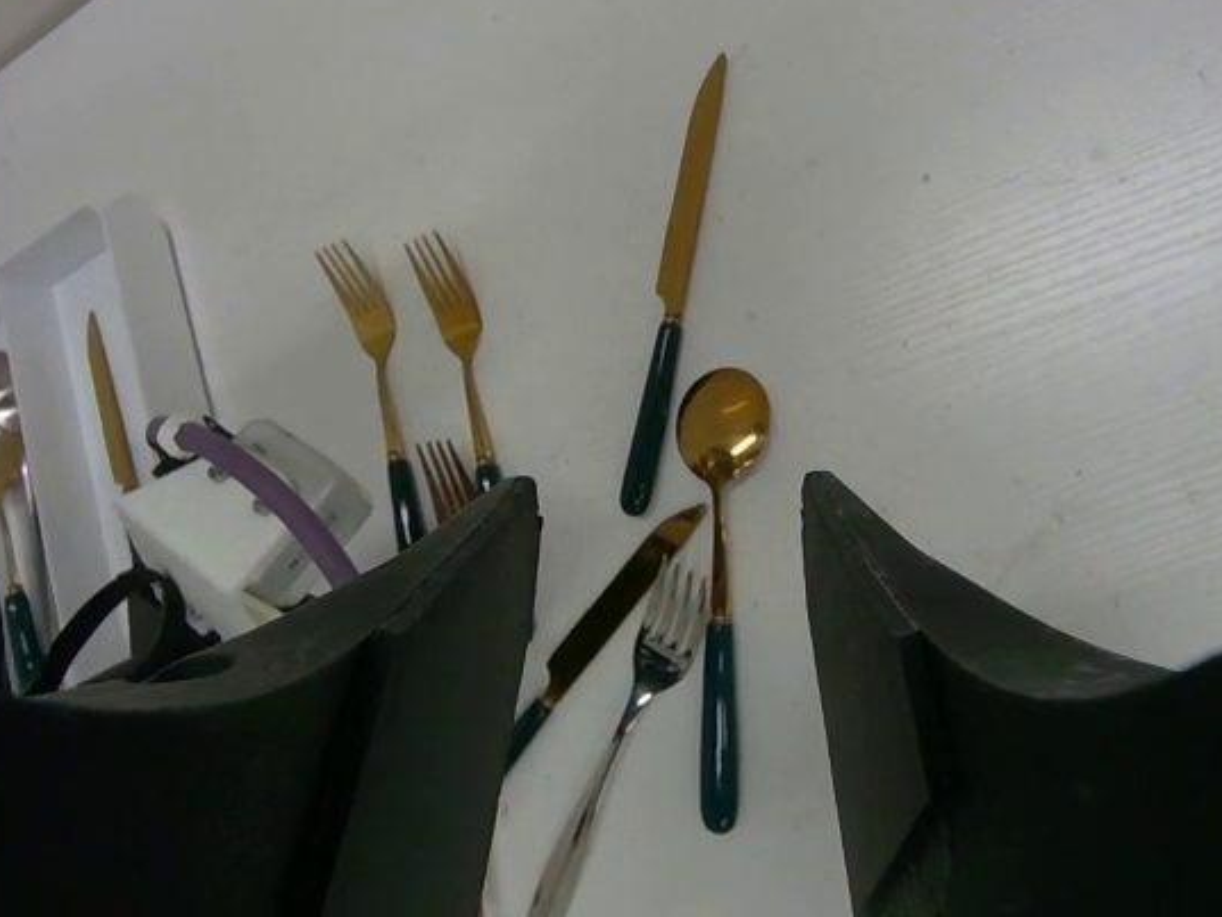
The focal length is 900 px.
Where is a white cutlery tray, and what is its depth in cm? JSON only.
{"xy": [146, 335], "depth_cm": 47.2}
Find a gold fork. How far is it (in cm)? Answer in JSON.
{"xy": [447, 285], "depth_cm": 42.6}
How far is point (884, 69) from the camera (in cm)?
35.4
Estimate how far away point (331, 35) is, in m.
0.465
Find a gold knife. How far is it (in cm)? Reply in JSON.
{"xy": [683, 224], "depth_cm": 38.1}
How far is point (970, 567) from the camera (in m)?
0.330
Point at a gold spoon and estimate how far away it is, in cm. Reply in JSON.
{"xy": [724, 417], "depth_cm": 36.4}
